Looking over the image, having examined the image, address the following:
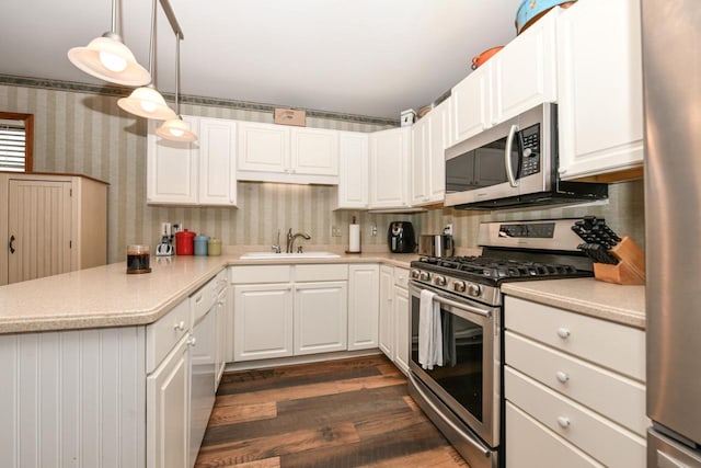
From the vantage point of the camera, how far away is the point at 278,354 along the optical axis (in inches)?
101

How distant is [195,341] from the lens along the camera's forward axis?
1426 mm

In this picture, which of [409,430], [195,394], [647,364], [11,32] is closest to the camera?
[647,364]

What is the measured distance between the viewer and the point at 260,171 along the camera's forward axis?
2.92 meters

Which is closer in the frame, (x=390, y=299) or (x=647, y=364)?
(x=647, y=364)

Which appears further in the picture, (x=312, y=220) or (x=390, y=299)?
(x=312, y=220)

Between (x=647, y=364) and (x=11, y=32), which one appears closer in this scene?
(x=647, y=364)

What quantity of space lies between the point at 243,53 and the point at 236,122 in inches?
26.2

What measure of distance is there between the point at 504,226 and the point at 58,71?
3.80m

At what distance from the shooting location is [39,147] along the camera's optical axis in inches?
109

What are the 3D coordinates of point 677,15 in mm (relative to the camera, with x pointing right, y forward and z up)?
(718, 681, 478)

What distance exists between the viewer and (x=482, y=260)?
1942mm

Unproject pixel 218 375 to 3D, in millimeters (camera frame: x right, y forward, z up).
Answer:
(-914, 2148, -979)

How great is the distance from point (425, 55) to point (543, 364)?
7.21ft

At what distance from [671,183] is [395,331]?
6.69 feet

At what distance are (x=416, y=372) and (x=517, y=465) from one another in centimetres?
81

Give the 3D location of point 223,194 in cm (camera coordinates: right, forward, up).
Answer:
(-116, 284, 36)

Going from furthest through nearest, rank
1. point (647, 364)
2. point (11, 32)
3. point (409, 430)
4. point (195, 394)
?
point (11, 32), point (409, 430), point (195, 394), point (647, 364)

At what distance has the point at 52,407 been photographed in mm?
832

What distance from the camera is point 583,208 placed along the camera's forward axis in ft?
5.38

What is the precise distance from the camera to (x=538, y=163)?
151cm

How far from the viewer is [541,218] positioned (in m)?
1.88

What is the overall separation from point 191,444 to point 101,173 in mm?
2695
